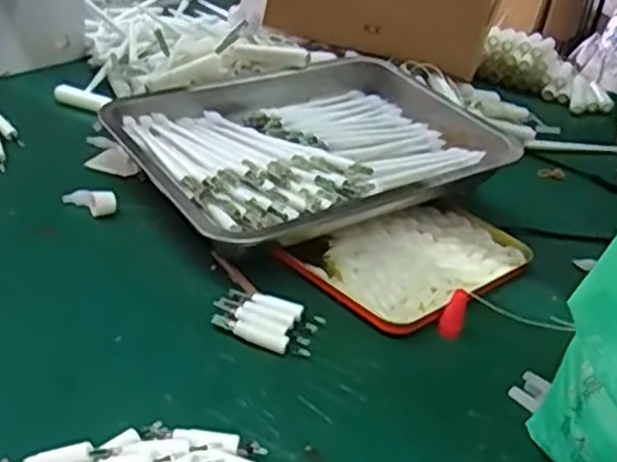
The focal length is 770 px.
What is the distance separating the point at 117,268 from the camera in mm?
635

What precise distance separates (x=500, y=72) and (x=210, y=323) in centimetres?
73.1

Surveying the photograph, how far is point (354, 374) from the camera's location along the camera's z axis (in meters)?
0.563

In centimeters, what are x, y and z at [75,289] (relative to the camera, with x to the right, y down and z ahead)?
(-18.2, 4.6, 60.5)

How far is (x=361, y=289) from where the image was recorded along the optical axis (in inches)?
25.15

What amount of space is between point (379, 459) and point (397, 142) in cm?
40.5

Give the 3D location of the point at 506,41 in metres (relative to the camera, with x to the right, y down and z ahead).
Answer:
(0.288, -0.276, 1.124)

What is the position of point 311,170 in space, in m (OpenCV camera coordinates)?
(0.003, -0.056, 0.713)

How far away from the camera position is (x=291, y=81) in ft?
2.880

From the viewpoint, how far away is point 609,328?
0.408 m

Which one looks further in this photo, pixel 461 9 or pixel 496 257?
pixel 461 9

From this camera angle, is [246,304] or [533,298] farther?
[533,298]

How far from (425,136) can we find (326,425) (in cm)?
41.3

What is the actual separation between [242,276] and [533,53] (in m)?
0.681

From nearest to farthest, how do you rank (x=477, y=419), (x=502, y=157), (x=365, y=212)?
(x=477, y=419)
(x=365, y=212)
(x=502, y=157)

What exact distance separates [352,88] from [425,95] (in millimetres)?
86

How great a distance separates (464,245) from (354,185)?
0.384 feet

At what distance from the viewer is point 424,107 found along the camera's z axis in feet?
2.892

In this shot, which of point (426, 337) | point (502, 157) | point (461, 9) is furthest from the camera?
point (461, 9)

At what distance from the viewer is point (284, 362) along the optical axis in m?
0.564

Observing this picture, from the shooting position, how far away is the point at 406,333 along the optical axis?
0.608 meters

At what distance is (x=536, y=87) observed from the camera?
3.719 feet

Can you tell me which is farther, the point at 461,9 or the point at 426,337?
the point at 461,9
